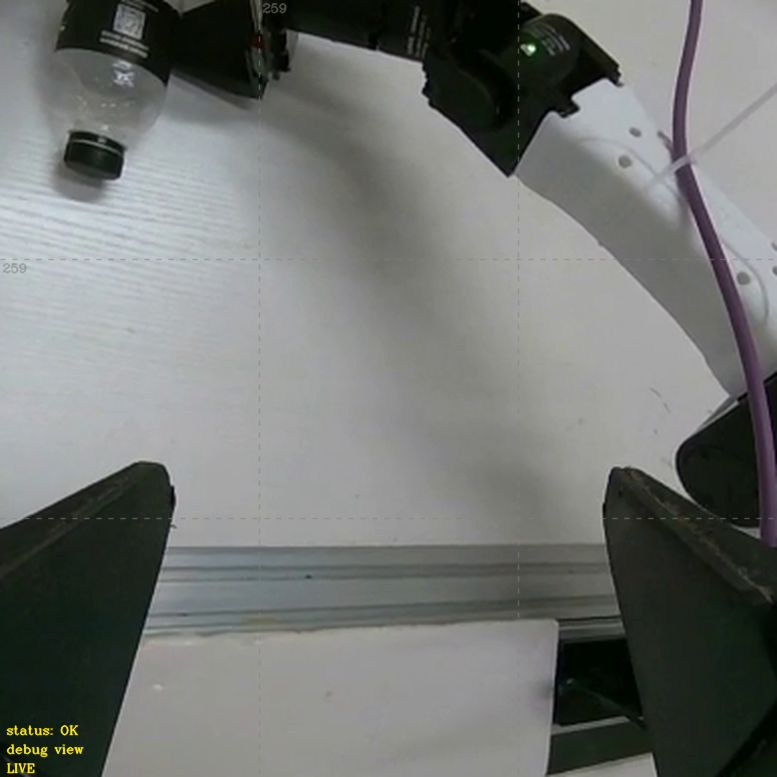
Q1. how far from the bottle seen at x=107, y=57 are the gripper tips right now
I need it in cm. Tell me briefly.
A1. 38.6 cm, roughly.

